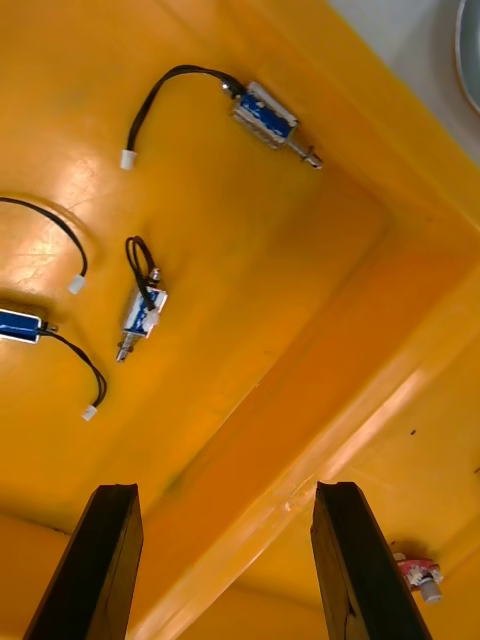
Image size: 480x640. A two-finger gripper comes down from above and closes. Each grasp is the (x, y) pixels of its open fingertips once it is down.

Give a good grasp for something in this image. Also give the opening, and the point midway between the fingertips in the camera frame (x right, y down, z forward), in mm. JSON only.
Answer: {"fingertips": [[99, 146], [159, 153]], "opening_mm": 28, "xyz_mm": [-47, -76, 184]}

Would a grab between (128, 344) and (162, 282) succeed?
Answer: No

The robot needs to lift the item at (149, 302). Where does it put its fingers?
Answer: [[104, 306], [178, 316]]

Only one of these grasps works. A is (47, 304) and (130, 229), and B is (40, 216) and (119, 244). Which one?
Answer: A

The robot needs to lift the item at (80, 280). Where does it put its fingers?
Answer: [[35, 238], [112, 265]]

